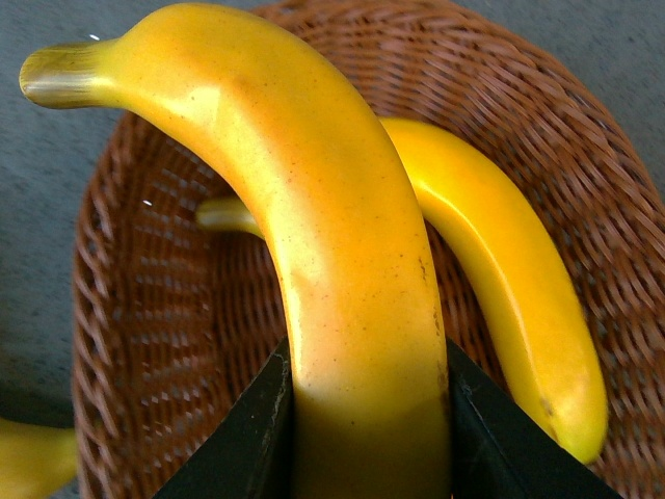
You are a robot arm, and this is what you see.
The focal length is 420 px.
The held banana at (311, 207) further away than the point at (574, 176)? nope
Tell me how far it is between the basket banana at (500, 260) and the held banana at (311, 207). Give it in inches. Around 5 inches, point to point.
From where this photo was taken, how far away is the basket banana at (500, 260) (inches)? Approximately 7 inches.
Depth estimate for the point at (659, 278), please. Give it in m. About 0.17 meters from the camera.
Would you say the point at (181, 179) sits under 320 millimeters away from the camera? yep
